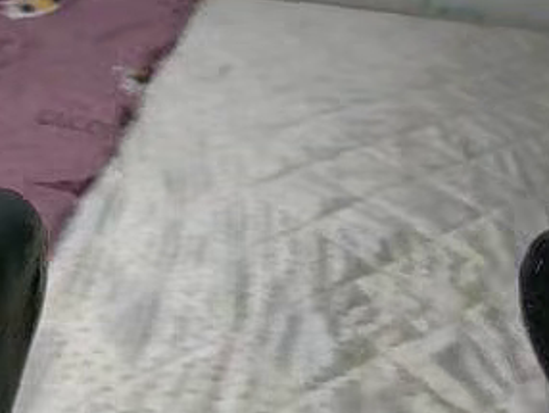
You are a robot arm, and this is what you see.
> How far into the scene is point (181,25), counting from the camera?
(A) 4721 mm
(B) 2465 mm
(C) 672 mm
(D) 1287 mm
(D)
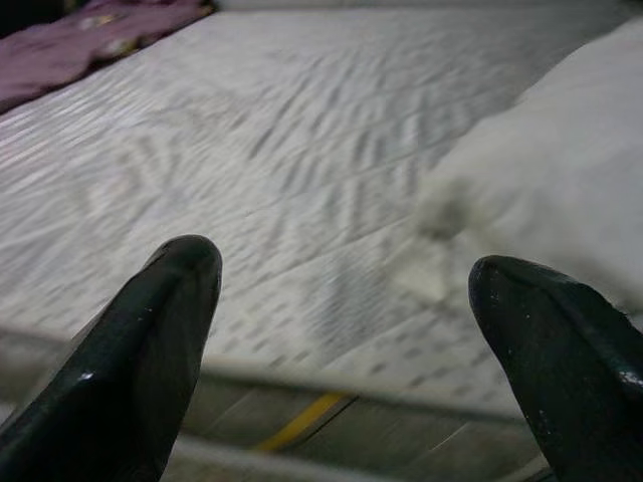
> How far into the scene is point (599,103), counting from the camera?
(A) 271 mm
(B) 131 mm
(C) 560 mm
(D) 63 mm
(A)
